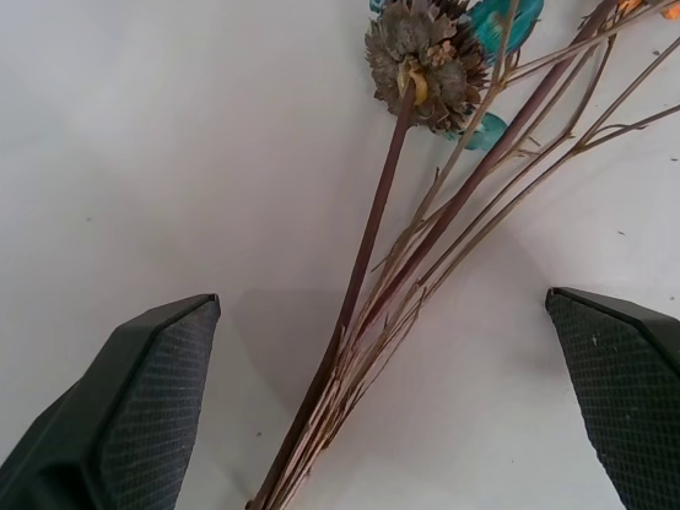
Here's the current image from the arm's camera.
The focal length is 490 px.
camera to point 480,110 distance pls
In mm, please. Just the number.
99

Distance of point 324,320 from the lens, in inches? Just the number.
4.2

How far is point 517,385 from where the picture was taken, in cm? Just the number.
10.4

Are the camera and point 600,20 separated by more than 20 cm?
nope

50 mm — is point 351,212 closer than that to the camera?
nope

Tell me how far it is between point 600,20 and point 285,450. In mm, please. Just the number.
110

